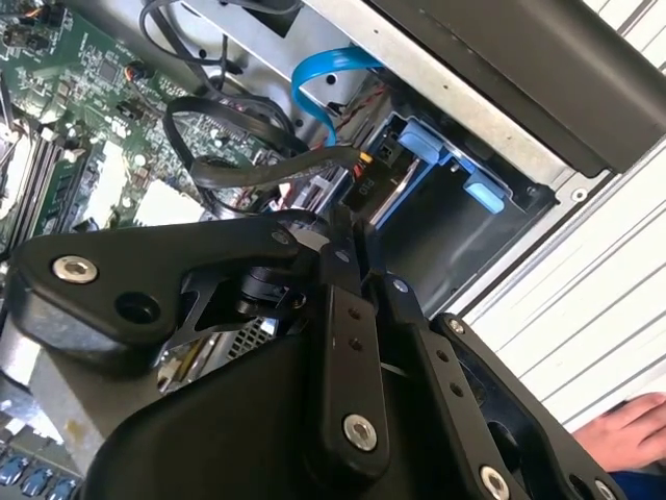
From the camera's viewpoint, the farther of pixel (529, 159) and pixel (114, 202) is pixel (114, 202).
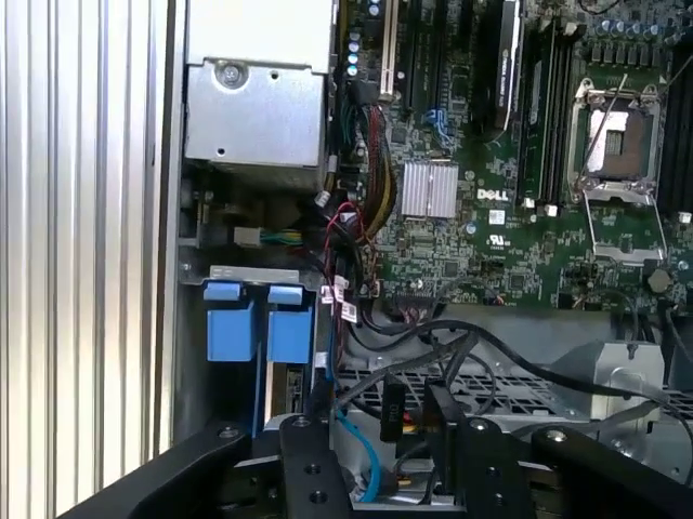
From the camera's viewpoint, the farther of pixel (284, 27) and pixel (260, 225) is pixel (260, 225).
